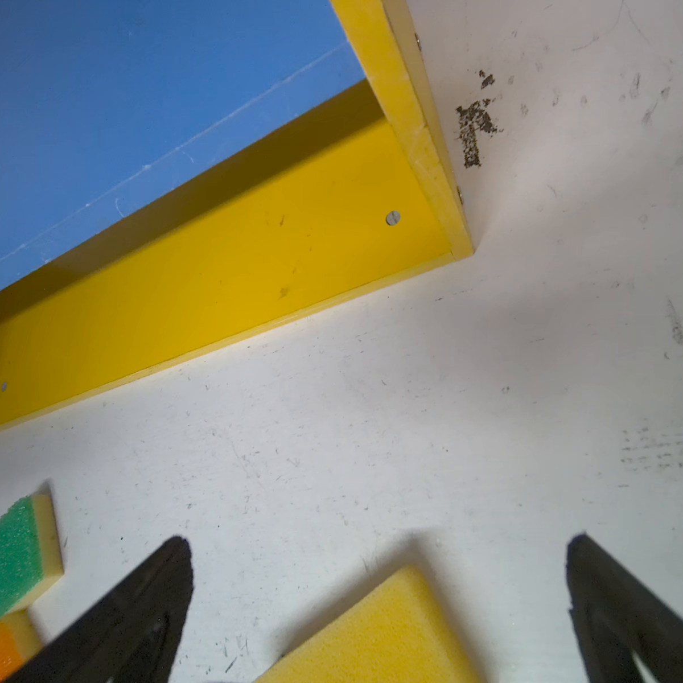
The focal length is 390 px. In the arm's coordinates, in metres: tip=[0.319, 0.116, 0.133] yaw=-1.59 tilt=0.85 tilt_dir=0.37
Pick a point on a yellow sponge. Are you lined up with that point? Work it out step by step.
Yellow sponge: pixel (390, 641)
Spot straight below the gripper: (469, 505)
Offset right in the image: about -0.036 m
Offset up in the image: about -0.054 m
Image right, in the arm's axes = (cos(yaw), sin(yaw)) = (cos(-1.59), sin(-1.59)) = (-0.019, -1.000)
Image up, in the arm's axes = (-sin(yaw), cos(yaw)) = (1.000, -0.019)
Move = offset right * image right + offset up * image up = -0.036 * (-0.019, -1.000) + (-0.054) * (1.000, -0.019) = (-0.053, 0.037) m
Goal = tip + move = (0.319, 0.116) + (-0.053, 0.037) = (0.266, 0.153) m
Length of the move = sqrt((-0.053)^2 + 0.037^2) = 0.065 m
Lined up (within 0.02 m)? 0.065 >= 0.02, so no
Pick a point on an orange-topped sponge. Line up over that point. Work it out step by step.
Orange-topped sponge: pixel (11, 644)
Spot straight below the gripper: (469, 505)
Offset right in the image: about -0.350 m
Offset up in the image: about -0.102 m
Image right, in the arm's axes = (cos(yaw), sin(yaw)) = (cos(-1.59), sin(-1.59)) = (-0.019, -1.000)
Image up, in the arm's axes = (-sin(yaw), cos(yaw)) = (1.000, -0.019)
Move = offset right * image right + offset up * image up = -0.350 * (-0.019, -1.000) + (-0.102) * (1.000, -0.019) = (-0.095, 0.352) m
Goal = tip + move = (0.319, 0.116) + (-0.095, 0.352) = (0.224, 0.468) m
Length of the move = sqrt((-0.095)^2 + 0.352^2) = 0.365 m
Already lined up (within 0.02 m)? 0.365 >= 0.02, so no
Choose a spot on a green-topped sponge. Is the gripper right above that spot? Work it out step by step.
Green-topped sponge: pixel (11, 565)
Spot straight below the gripper: (469, 505)
Offset right in the image: about -0.362 m
Offset up in the image: about -0.051 m
Image right, in the arm's axes = (cos(yaw), sin(yaw)) = (cos(-1.59), sin(-1.59)) = (-0.019, -1.000)
Image up, in the arm's axes = (-sin(yaw), cos(yaw)) = (1.000, -0.019)
Move = offset right * image right + offset up * image up = -0.362 * (-0.019, -1.000) + (-0.051) * (1.000, -0.019) = (-0.044, 0.363) m
Goal = tip + move = (0.319, 0.116) + (-0.044, 0.363) = (0.275, 0.479) m
Length of the move = sqrt((-0.044)^2 + 0.363^2) = 0.366 m
Lined up (within 0.02 m)? 0.366 >= 0.02, so no
